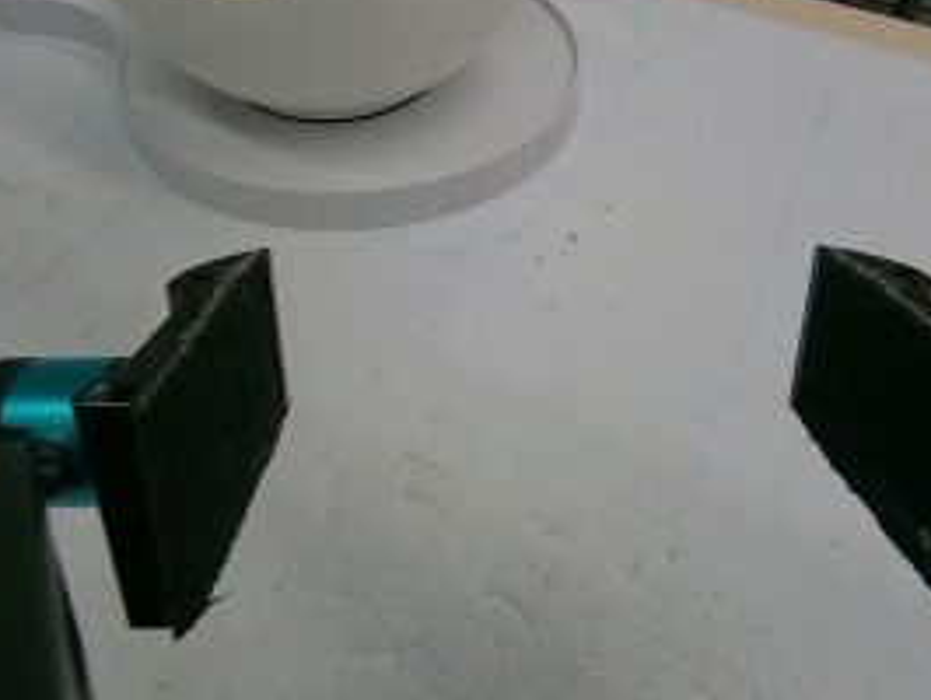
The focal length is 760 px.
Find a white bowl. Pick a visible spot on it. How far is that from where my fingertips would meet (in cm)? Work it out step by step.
Where the fingertips would meet: pixel (538, 383), depth ≈ 11.2 cm
White bowl: pixel (334, 43), depth ≈ 20.6 cm
Ahead = object depth − fingertip depth = 20.6 − 11.2 = 9.4 cm
Right of the fingertips ≈ -4.8 cm
Down from the fingertips ≈ -8.7 cm
Straight-line distance = √(ahead² + right² + down²) = √(9.4² + (-4.8)² + (-8.7)²) = 13.7 cm
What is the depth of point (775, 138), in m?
0.274
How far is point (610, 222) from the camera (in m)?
0.242
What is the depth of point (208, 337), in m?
0.088
